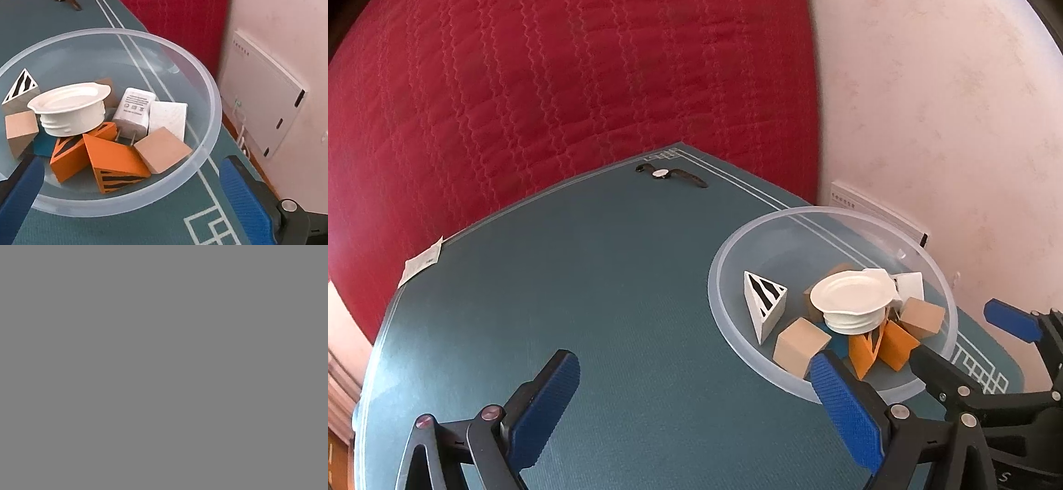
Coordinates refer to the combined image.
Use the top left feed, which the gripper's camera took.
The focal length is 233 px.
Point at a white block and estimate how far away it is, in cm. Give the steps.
Location: (167, 118)
Endpoints: (149, 118), (185, 122)
Apparent size = √((185 − 149)² + (122 − 118)²) = 36 px
Physical size ≈ 3.0 cm
Depth = focal length × physical size / apparent size = 233 × 3.0 / 36 = 19.4 cm
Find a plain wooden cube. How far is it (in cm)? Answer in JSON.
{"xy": [21, 127], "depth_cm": 17.3}
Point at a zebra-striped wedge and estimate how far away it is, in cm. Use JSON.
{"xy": [23, 86], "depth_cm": 20.7}
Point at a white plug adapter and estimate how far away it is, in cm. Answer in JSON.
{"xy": [135, 112], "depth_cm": 19.4}
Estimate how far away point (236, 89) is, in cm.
90.6
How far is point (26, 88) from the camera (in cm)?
20.4
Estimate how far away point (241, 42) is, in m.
0.817
